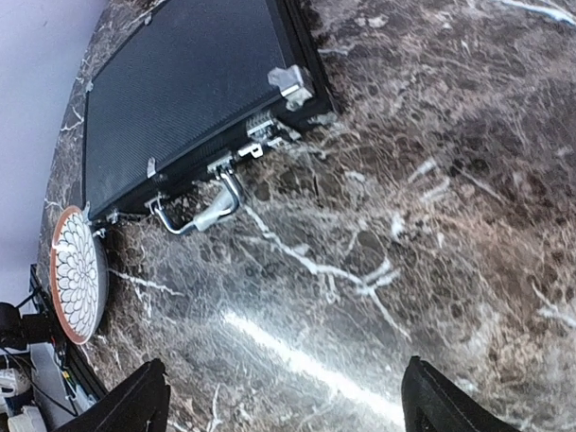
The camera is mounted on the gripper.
**Question:** Where in the image do you see any latches, and how far from the camera (in m)?
**Answer:** [259, 146], 0.242 meters

**Question:** Are the camera and the handle at [200, 211] separated by more than 0.4 meters? Reply YES or NO.
**Answer:** NO.

**Question:** Checking: how far is the point at [215, 327] from my camera right now?
**Answer:** The point at [215, 327] sits about 0.288 meters away.

